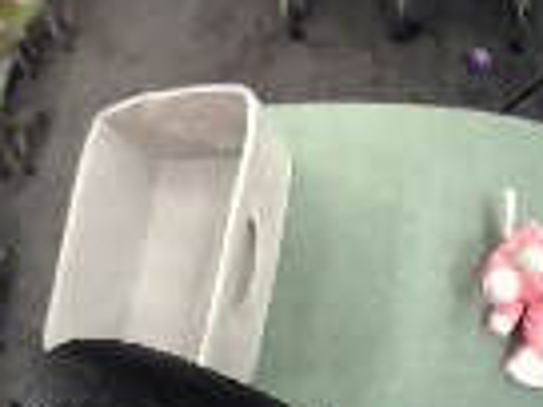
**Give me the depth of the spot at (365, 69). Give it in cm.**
About 126.0 cm.

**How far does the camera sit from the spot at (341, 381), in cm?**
About 35.5 cm.

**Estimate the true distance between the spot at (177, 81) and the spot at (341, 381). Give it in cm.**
About 156.4 cm.

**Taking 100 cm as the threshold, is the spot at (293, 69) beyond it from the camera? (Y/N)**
Y.

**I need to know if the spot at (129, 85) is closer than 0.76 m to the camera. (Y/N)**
N.

